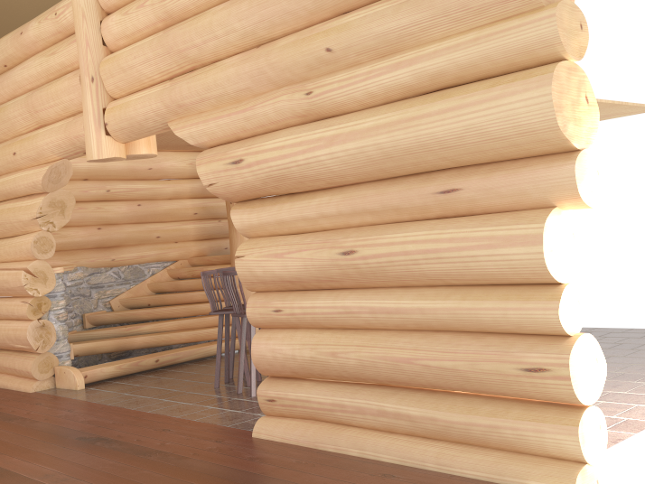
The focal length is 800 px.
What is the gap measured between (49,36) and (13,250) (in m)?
2.84

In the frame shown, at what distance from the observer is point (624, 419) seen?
6055 millimetres

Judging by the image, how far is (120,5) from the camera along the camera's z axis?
812cm

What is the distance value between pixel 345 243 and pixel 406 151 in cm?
89

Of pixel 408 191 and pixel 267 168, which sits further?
pixel 267 168

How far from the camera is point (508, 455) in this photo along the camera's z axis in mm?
4906

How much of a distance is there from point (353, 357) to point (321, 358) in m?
0.35

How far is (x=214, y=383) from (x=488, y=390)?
4672 mm

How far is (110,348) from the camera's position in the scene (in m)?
10.8

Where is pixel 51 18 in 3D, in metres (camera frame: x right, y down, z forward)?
(-3.03, -2.50, 8.96)

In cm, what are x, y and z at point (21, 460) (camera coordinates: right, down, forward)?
(-245, 177, 653)

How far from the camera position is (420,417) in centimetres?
536

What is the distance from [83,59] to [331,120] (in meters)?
3.61

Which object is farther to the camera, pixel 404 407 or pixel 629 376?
pixel 629 376

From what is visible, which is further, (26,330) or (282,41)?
(26,330)

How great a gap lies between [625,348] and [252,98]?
538cm

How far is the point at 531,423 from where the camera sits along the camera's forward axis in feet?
15.6

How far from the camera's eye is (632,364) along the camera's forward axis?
26.8 feet

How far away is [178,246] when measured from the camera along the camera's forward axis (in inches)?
506

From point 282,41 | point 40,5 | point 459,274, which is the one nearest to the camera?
point 459,274

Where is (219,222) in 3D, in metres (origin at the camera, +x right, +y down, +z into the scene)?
(-1.73, -0.33, 13.43)

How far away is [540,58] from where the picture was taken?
4657 millimetres

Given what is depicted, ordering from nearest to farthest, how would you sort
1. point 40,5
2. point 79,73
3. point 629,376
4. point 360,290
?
1. point 360,290
2. point 629,376
3. point 79,73
4. point 40,5
